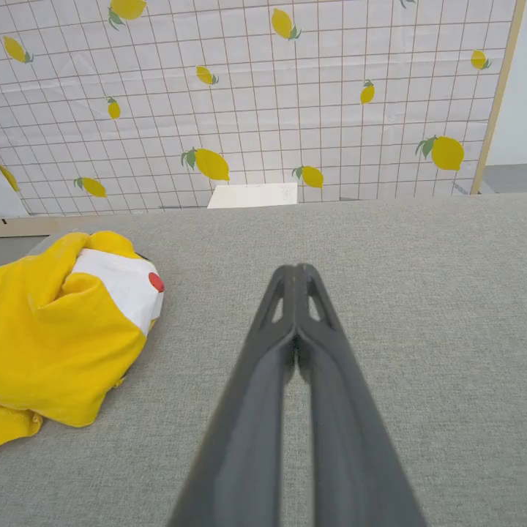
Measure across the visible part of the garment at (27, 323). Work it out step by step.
Real span: about 11.4 cm
Edge pixels: (12, 262), (52, 420)
Apparent span = sqrt((52 - 12)^2 + (420 - 262)^2) = 163 px
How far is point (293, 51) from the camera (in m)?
0.752
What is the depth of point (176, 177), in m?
0.947
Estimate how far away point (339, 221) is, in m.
0.395
